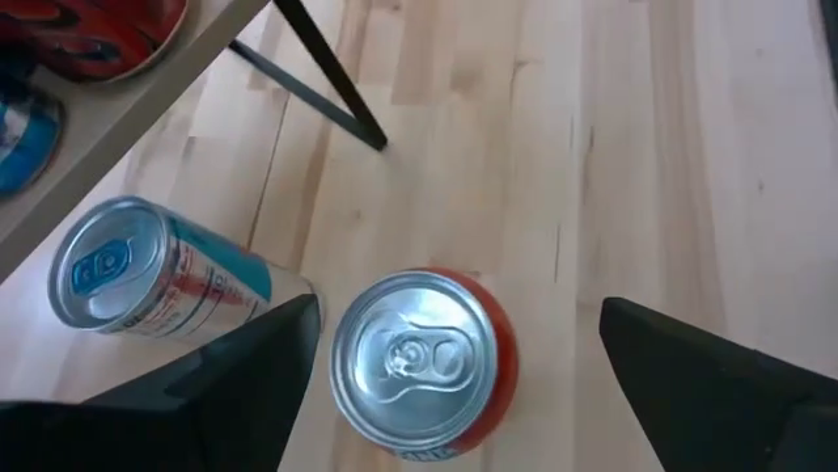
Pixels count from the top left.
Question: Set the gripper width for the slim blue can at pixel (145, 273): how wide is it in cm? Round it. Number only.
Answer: 5

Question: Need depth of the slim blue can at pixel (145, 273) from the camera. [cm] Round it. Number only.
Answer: 15

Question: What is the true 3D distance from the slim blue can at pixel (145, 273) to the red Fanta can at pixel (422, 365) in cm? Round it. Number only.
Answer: 10

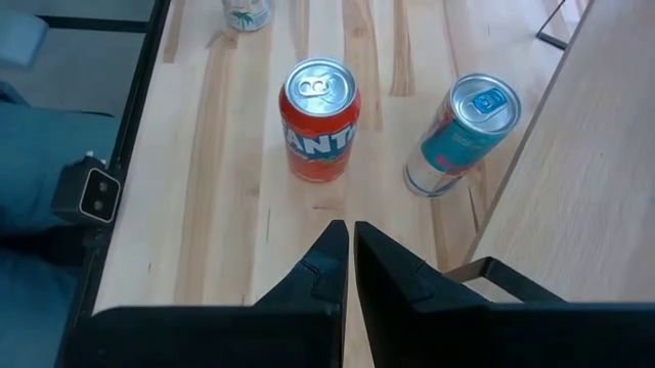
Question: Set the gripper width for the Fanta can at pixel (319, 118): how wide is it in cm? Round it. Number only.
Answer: 6

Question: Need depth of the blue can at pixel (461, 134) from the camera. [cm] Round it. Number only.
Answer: 24

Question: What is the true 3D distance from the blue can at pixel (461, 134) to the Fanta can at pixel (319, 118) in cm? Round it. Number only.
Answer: 10

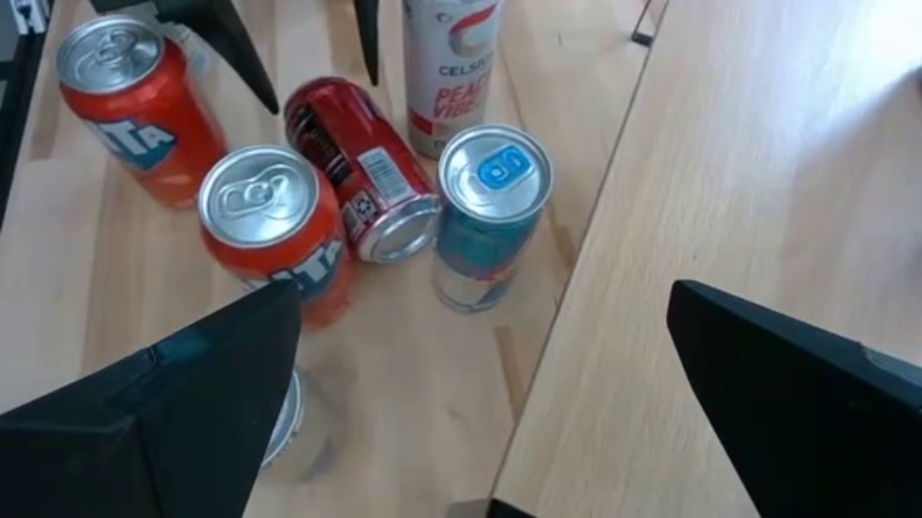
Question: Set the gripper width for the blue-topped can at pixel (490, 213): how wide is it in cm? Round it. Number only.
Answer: 5

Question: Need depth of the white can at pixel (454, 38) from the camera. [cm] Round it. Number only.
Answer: 29

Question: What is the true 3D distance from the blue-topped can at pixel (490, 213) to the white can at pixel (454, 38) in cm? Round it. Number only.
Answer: 11

